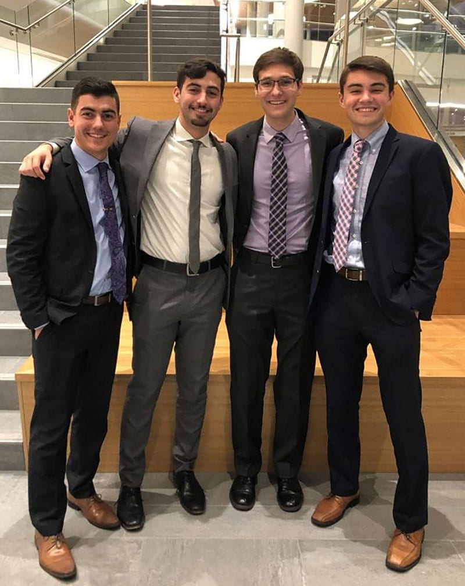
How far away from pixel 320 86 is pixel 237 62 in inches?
60.5

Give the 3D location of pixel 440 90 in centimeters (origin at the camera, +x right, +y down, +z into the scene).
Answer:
(149, -144, 403)

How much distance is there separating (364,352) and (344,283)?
1.00 ft

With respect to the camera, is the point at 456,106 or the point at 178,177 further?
the point at 456,106

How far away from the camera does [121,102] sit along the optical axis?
4270 mm

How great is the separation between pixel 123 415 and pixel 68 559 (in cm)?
55

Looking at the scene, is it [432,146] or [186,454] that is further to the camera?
[186,454]

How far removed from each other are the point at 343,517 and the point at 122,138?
173 cm

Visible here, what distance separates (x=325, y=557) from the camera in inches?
81.4

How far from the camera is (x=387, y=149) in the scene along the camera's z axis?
188 cm

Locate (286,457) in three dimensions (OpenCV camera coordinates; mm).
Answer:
(227, 696, 2387)

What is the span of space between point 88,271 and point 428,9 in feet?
11.4

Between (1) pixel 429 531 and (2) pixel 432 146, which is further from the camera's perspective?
(1) pixel 429 531

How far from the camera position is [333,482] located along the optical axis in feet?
7.50

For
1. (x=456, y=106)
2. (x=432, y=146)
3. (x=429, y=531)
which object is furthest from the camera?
(x=456, y=106)

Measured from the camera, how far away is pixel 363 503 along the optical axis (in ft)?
7.82

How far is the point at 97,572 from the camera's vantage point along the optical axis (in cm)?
197

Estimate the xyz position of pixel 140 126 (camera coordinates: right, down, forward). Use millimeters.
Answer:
(-342, -621, 2109)

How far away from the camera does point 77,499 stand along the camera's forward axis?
7.28ft

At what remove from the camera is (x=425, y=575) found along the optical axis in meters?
1.99

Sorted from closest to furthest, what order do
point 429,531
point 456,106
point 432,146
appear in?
point 432,146 → point 429,531 → point 456,106

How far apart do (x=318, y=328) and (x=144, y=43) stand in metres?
6.64

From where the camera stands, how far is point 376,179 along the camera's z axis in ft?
6.14
